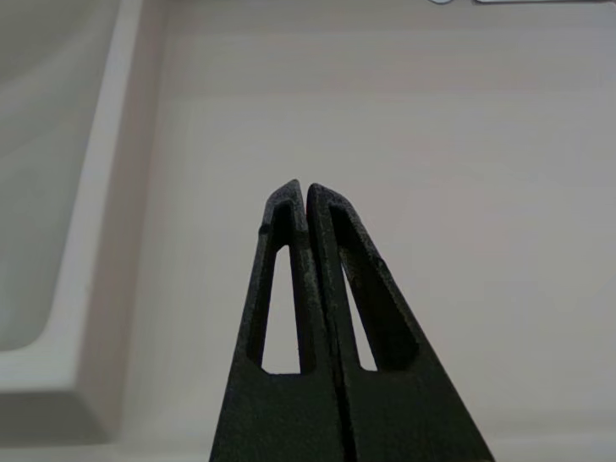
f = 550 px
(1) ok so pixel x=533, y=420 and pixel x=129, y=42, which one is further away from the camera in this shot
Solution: Pixel x=129, y=42
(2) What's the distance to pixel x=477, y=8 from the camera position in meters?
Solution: 0.455 m
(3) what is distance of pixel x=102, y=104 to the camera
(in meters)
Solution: 0.295 m
